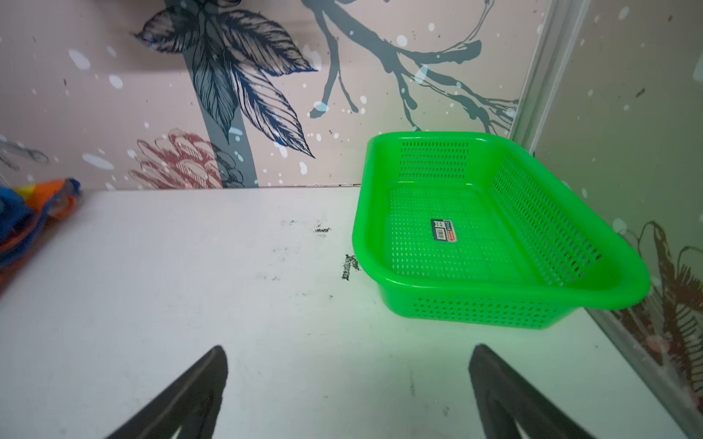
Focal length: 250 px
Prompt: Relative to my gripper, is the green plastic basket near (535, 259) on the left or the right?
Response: right

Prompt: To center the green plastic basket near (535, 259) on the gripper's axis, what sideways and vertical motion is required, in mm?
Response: right: 249, down: 108

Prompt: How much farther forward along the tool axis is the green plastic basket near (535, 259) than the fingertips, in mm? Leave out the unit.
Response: 203

